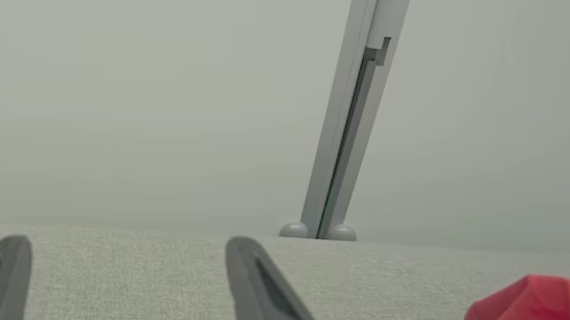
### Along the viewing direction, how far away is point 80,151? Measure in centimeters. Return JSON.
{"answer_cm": 67.1}

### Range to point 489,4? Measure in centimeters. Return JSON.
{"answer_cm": 72.3}

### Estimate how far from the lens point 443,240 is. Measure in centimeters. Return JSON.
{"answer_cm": 84.6}

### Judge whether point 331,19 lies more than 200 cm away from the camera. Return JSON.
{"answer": false}

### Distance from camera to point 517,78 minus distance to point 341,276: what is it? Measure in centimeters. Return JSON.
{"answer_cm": 36.3}

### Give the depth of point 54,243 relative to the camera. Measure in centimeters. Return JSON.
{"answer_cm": 37.7}

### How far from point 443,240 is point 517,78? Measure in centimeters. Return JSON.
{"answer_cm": 24.5}

